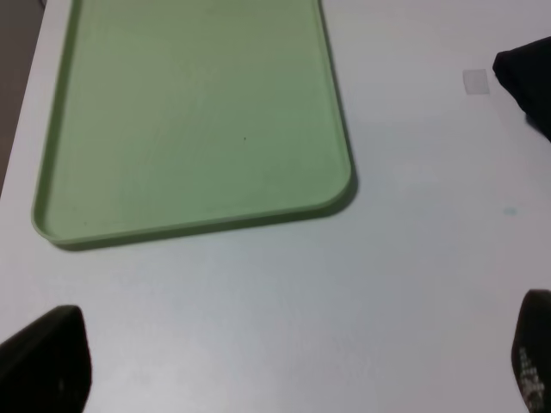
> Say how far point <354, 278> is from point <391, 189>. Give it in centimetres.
8.3 centimetres
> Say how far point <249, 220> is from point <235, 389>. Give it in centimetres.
13.0 centimetres
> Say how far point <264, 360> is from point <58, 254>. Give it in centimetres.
19.3 centimetres
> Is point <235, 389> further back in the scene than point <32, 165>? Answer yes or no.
no
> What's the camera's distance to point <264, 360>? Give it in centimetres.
36.1 centimetres
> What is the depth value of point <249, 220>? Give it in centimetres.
42.2 centimetres
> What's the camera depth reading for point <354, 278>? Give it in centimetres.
38.5 centimetres
